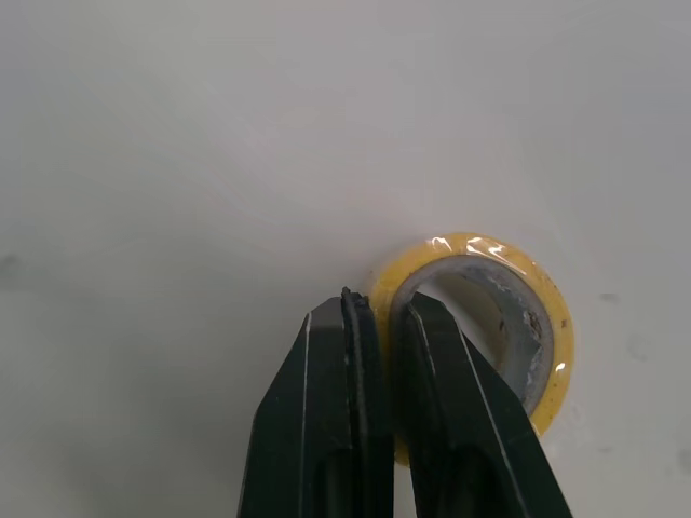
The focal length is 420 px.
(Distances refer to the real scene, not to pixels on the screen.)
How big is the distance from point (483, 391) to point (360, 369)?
0.02m

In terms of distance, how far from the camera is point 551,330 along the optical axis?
89 millimetres

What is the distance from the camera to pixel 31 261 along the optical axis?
0.11 meters

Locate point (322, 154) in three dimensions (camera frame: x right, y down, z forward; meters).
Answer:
(-0.006, -0.028, 0.109)

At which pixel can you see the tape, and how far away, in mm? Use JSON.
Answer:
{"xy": [486, 251], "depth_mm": 92}

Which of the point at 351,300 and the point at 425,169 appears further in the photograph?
the point at 425,169

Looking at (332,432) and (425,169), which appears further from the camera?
(425,169)

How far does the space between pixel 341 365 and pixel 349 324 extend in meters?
0.01

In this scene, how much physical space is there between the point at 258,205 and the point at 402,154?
3.9cm

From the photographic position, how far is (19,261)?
0.11m

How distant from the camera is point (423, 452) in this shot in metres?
0.07

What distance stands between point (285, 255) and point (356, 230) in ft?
0.06

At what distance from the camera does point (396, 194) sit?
105 millimetres

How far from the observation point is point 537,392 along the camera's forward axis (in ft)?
0.29

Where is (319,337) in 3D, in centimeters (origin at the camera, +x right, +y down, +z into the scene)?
(-0.4, 1.3, 7.1)

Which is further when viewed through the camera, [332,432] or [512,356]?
[512,356]

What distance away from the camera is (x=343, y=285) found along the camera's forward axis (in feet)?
0.33

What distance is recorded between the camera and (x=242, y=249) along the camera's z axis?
0.343 ft
